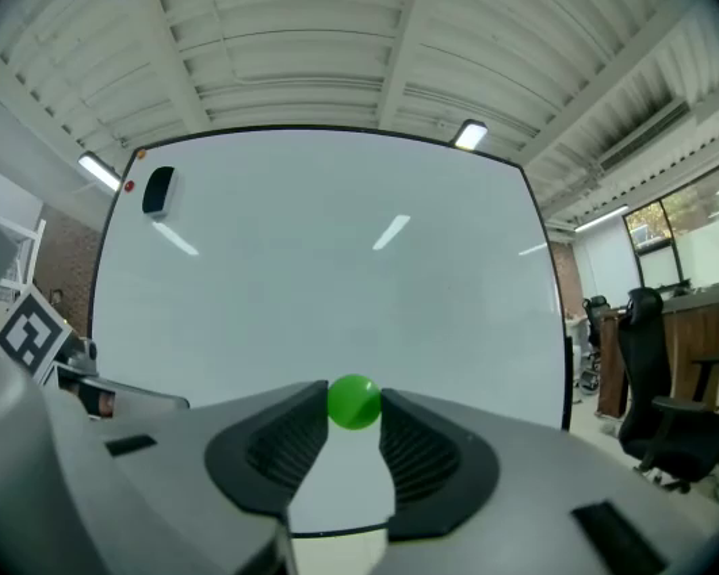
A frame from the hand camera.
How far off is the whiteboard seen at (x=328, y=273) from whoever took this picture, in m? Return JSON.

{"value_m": 0.365}

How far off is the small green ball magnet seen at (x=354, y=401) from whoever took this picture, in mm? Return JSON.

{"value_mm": 98}

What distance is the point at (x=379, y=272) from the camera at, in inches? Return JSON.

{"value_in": 15.1}

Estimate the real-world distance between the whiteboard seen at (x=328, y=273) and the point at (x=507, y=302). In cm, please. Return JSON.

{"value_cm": 41.9}

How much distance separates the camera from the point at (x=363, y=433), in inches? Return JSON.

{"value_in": 12.9}

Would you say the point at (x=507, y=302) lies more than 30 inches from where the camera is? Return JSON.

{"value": false}

